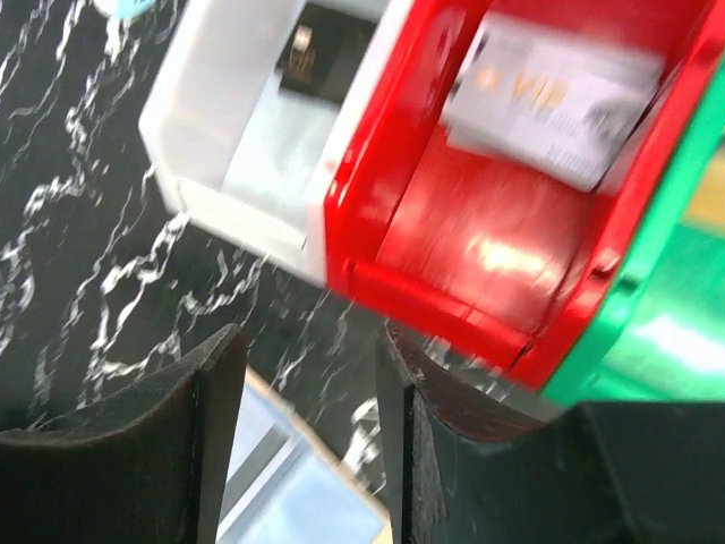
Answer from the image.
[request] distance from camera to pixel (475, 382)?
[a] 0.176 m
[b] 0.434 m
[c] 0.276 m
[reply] [c] 0.276 m
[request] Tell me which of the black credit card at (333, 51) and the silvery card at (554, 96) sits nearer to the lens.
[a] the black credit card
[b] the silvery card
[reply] [b] the silvery card
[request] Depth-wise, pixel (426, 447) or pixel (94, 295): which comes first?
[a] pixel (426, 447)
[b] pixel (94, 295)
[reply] [a] pixel (426, 447)
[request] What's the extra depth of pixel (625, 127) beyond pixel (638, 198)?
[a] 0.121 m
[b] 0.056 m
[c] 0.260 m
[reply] [b] 0.056 m
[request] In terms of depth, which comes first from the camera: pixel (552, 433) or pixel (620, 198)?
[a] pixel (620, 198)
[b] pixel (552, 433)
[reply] [b] pixel (552, 433)
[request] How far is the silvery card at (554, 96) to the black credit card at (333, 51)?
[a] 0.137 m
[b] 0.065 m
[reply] [a] 0.137 m
